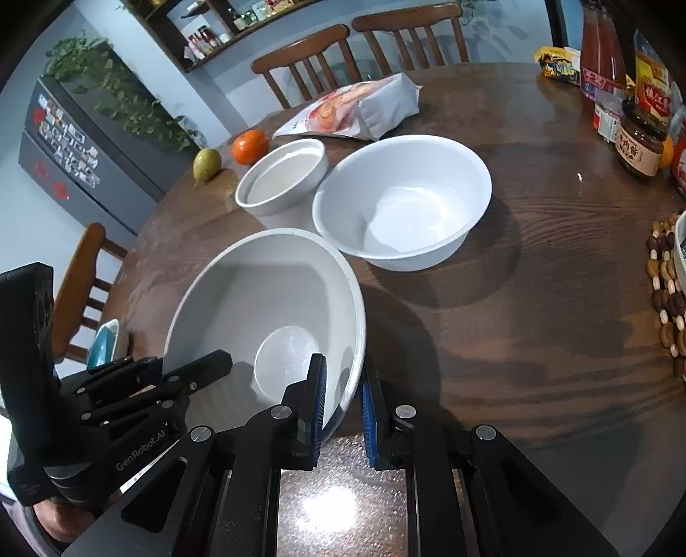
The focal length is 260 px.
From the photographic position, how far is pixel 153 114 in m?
0.840

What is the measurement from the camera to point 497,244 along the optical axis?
0.156 metres

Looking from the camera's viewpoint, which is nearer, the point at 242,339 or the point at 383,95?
the point at 242,339

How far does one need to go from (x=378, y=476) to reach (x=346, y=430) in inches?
1.36

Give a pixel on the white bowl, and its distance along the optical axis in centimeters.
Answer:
(407, 201), 19.8 centimeters

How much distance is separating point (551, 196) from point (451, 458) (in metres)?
0.207

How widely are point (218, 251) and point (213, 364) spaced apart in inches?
6.90

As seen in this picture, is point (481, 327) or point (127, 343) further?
point (127, 343)

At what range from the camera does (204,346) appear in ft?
0.560

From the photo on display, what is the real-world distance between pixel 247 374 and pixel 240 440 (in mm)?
117

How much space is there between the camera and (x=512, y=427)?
10.6 cm

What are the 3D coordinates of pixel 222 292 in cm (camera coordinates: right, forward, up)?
(-8.4, 17.6, 0.1)

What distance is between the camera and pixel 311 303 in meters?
0.164

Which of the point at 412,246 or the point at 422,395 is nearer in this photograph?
the point at 422,395

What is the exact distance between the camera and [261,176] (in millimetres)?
220

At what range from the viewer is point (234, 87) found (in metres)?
0.998

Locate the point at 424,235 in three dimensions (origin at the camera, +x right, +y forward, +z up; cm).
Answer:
(6.0, 18.0, 4.2)

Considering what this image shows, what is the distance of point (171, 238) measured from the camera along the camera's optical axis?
37.9 centimetres
